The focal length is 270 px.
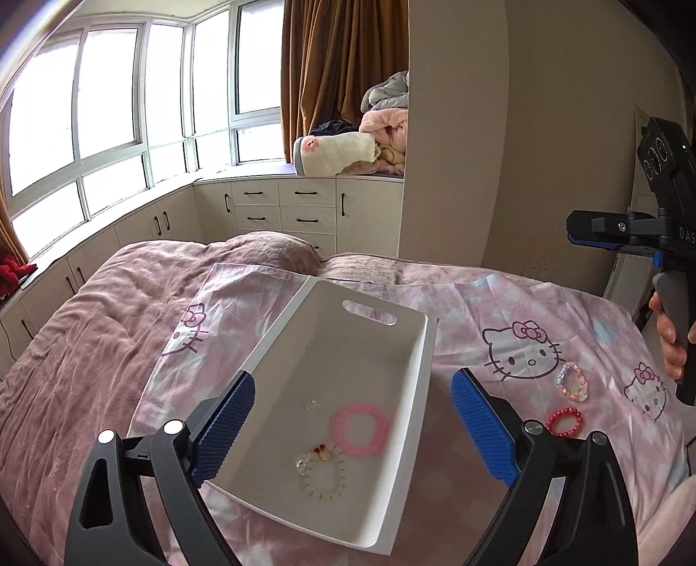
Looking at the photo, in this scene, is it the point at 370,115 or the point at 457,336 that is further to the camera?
the point at 370,115

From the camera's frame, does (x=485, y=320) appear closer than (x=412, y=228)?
Yes

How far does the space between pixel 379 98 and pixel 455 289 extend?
3.963 ft

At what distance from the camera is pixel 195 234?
5.538 ft

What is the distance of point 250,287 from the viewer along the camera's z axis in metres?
0.477

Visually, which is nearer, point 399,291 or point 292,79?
point 399,291

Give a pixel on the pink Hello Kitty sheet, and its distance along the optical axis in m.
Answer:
(522, 314), 0.462 m

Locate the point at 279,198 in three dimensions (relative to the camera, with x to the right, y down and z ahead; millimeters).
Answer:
(-430, -610, 1478)

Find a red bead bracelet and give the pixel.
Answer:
(564, 421)

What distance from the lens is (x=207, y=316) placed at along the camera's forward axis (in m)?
0.400

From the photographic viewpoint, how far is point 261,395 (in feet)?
0.911

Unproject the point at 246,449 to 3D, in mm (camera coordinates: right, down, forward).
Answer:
(-123, 175, 263)

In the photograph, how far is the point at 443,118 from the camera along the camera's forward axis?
0.774 metres

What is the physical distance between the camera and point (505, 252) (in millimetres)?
1091

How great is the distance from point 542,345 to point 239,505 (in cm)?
53.1

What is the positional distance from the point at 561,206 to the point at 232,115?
2.412 m

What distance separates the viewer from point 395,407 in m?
0.336

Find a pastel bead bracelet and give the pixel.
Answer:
[571,382]

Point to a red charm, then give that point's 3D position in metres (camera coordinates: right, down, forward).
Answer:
(324,472), at (-0.031, 0.196, 0.260)

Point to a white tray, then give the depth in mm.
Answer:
[417,392], 255 mm

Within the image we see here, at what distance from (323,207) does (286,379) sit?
127.9cm

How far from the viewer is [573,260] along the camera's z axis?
1.000 meters

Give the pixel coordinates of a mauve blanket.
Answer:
(87, 348)
